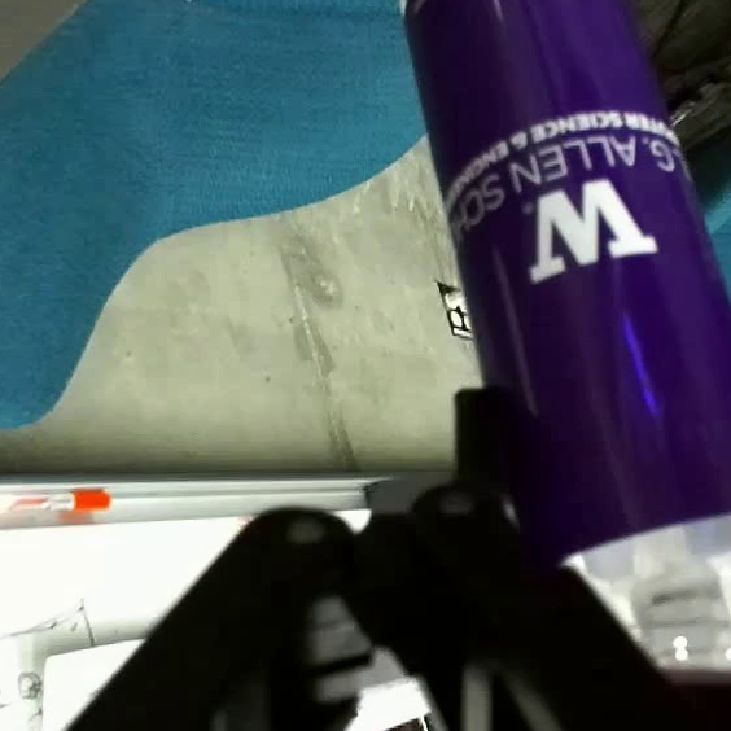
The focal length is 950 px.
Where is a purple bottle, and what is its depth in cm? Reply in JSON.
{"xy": [653, 491], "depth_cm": 13.9}
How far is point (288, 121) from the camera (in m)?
1.032
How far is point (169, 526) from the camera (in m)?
1.083
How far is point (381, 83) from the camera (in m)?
1.059
